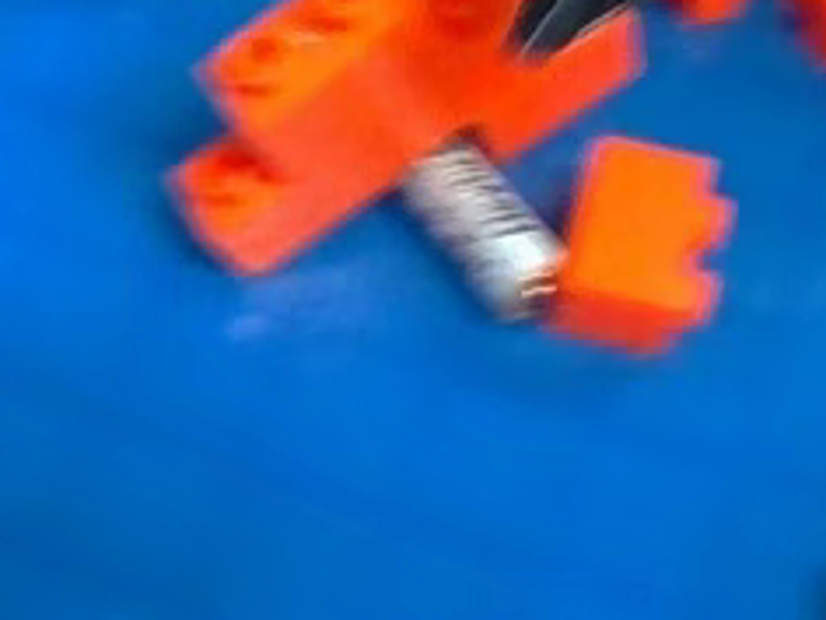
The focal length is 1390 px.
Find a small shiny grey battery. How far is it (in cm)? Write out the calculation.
Location: (481, 229)
Edge pixels: (426, 159), (548, 304)
Size in pixels = √((548 − 426)² + (304 − 159)²) = 189 px
Physical size ≈ 3.0 cm
Distance from the camera = focal length × physical size ÷ size in pixels = 1390 × 3.0 ÷ 189 = 22.1 cm
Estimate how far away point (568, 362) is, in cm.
21.8
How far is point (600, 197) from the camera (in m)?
0.217
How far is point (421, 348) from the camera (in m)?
0.220
